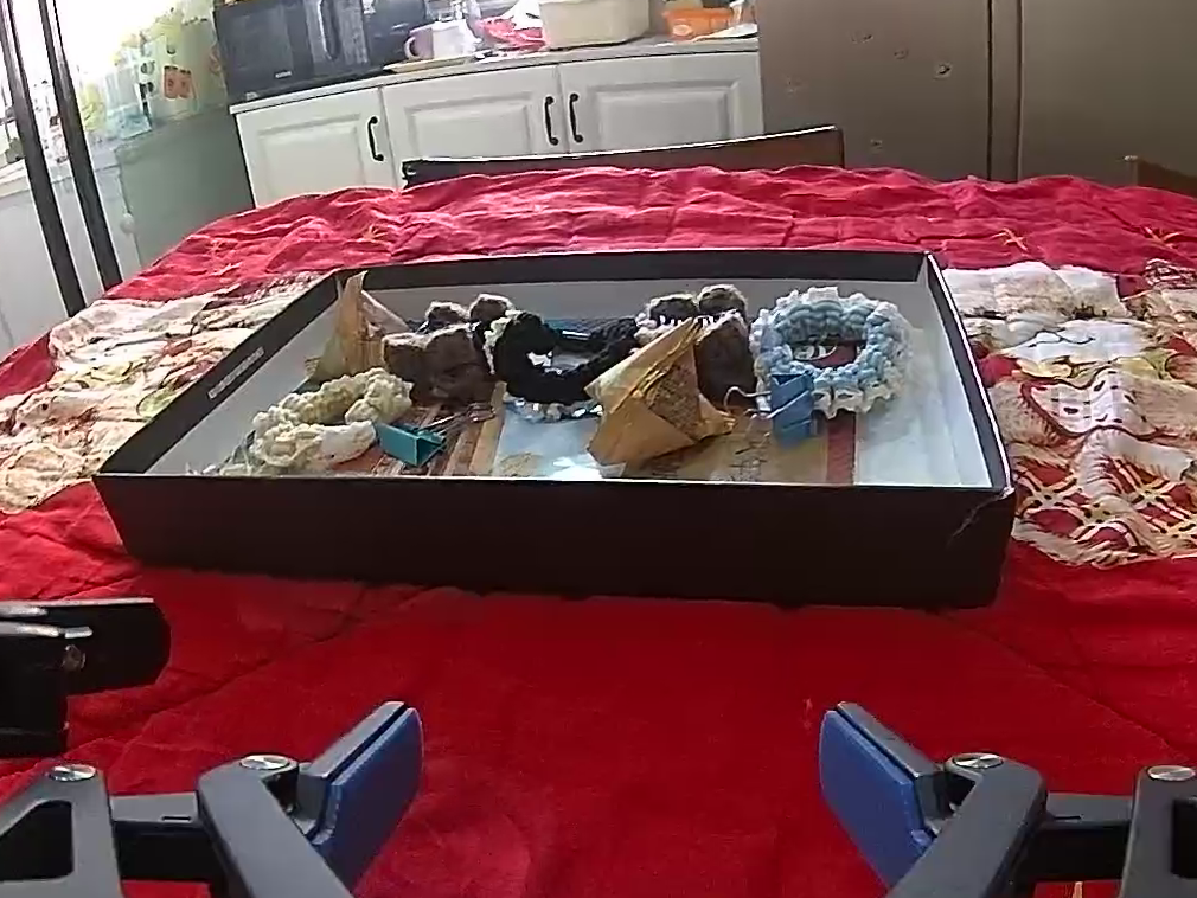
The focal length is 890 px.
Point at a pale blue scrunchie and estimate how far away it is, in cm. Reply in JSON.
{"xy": [817, 315], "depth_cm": 35.3}
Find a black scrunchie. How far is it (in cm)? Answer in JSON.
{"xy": [541, 364], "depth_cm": 36.4}
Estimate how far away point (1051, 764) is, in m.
0.196
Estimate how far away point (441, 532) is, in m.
0.270
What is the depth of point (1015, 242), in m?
0.513
